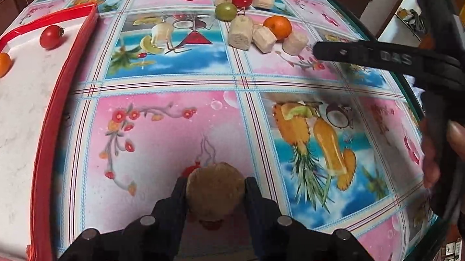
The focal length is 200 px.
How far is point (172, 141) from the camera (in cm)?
14.3
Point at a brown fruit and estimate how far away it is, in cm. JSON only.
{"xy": [215, 193], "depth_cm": 9.9}
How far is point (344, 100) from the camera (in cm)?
19.5
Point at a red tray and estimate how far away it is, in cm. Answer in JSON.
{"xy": [56, 103], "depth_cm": 11.6}
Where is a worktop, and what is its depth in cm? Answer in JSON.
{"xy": [166, 135], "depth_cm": 14.4}
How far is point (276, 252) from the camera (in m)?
0.06
